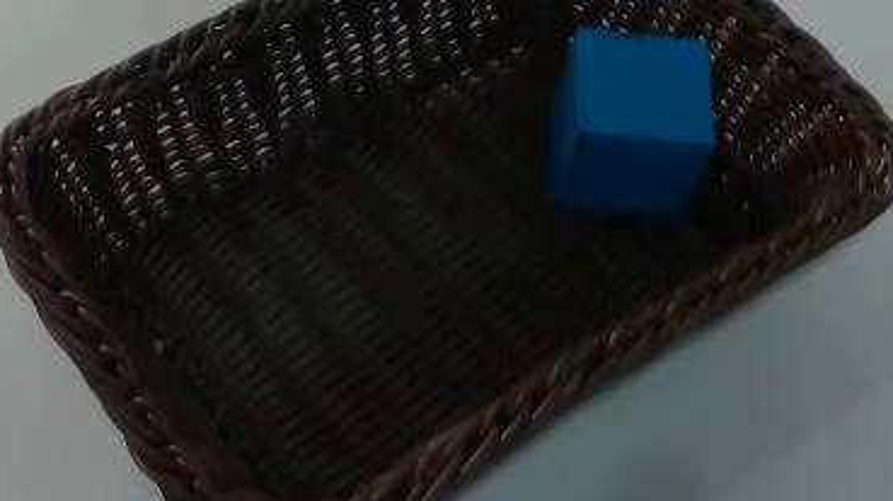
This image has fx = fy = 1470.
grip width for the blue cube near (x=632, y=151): 0.060 m
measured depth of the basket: 0.562 m
